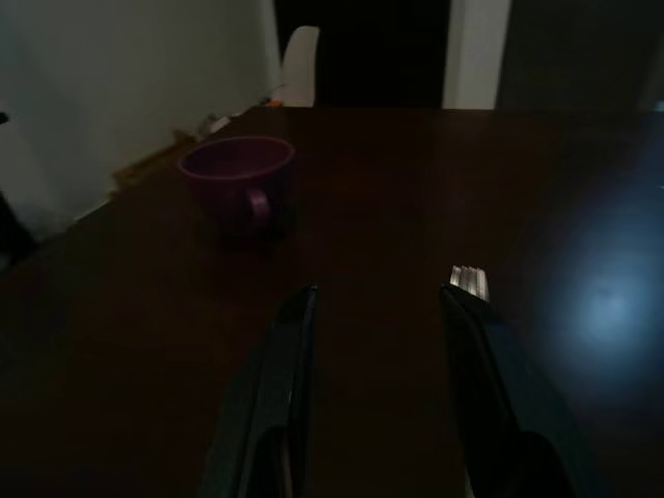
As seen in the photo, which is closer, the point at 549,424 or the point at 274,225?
the point at 549,424

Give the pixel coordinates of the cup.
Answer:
(237,177)

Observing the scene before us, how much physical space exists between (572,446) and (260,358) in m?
0.051

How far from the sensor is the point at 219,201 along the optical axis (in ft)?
1.037

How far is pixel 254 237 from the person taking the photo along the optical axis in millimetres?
344

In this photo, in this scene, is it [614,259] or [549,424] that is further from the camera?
[614,259]

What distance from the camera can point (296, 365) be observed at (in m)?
0.075

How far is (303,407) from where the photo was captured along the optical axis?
7.4cm

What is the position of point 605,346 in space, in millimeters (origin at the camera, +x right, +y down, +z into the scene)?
(154, 58, 237)

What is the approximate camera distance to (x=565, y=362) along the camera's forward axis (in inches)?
9.00

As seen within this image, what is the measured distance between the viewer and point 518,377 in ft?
0.238

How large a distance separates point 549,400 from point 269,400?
4.6 cm

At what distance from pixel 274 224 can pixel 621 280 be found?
0.253 m

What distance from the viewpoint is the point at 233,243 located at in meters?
0.340

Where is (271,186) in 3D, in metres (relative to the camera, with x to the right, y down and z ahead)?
(-0.046, -0.043, 0.322)

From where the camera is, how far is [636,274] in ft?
0.939

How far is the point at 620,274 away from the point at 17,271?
1.462 ft
